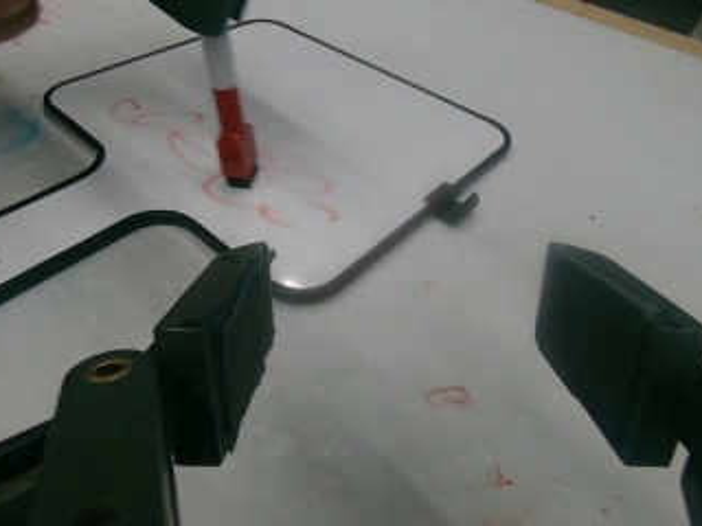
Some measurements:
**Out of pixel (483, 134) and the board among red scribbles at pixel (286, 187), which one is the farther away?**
pixel (483, 134)

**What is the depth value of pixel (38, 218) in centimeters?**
19.2 centimetres

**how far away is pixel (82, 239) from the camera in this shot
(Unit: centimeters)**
18.5 centimetres

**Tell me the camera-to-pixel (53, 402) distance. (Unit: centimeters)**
14.6 centimetres

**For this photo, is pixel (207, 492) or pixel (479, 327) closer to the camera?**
pixel (207, 492)

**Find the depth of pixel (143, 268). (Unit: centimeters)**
18.2 centimetres

